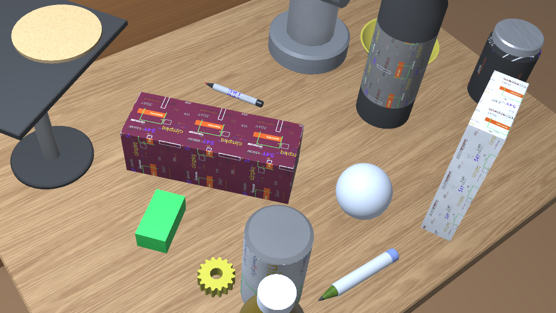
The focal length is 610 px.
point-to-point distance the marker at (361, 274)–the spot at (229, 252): 0.150 m
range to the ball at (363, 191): 0.689 m
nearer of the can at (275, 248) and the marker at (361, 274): The can
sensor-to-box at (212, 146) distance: 0.700 m
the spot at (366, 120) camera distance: 0.838 m
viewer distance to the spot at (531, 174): 0.803 m
